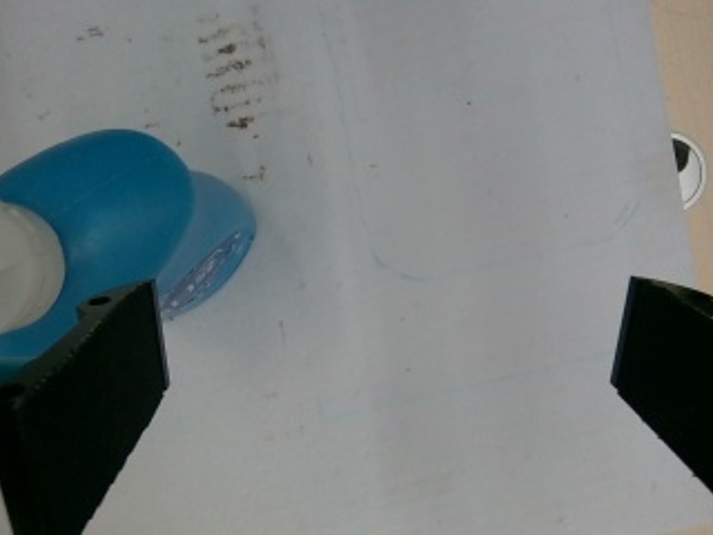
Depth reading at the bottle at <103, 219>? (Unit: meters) 0.127m from the camera.
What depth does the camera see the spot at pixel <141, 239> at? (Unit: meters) 0.135m from the camera.
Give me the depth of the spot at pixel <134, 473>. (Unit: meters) I'd say 0.295m.
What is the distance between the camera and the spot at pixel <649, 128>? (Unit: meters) Depth: 0.315m.
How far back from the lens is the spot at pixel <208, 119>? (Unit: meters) The camera is 0.292m from the spot at pixel <208, 119>.
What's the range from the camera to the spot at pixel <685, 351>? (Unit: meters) The camera is 0.081m from the spot at pixel <685, 351>.
